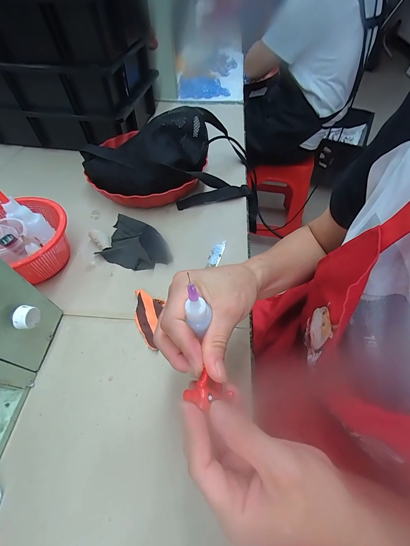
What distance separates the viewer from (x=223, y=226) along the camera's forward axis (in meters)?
0.456

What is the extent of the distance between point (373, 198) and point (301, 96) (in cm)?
81.5

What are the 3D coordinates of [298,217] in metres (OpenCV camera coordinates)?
(0.448, -0.266, 1.159)

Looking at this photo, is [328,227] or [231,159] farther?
[231,159]

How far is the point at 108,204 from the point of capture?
0.476 m

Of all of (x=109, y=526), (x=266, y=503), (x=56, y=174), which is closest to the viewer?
(x=266, y=503)

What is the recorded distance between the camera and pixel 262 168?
0.944 meters

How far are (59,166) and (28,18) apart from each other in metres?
0.284

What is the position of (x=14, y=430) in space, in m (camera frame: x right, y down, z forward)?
(-0.212, 0.176, 0.269)

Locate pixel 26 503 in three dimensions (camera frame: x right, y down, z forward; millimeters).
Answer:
(-176, 228, 238)

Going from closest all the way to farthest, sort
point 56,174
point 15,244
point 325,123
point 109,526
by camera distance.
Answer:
point 109,526 < point 15,244 < point 56,174 < point 325,123

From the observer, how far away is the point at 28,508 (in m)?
0.237

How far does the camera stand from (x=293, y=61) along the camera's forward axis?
75.1 cm

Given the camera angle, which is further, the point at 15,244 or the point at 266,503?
the point at 15,244

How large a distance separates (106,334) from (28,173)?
1.847 ft

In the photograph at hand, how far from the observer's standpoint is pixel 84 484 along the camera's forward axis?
248mm

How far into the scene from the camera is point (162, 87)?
752 mm

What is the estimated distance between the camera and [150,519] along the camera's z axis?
22.8 centimetres

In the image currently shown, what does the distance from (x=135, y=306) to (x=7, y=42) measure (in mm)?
593

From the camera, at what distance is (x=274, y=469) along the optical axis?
0.474 ft

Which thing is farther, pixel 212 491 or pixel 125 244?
pixel 125 244

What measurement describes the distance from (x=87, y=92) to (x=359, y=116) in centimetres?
170.7

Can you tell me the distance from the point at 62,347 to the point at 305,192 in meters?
1.108
